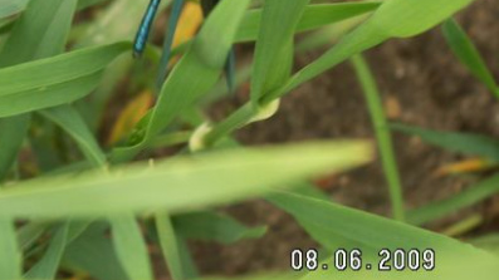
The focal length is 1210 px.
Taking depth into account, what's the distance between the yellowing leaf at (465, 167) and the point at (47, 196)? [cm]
Roughly 18.9 cm.
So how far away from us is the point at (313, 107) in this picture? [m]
The point at (313, 107) sits about 0.311 m away.
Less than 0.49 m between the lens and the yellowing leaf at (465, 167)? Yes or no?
yes
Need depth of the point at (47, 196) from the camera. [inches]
I'd estimate 5.2 in.
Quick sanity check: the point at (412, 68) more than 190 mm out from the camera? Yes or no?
yes
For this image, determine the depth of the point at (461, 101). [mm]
It's 308 mm away.
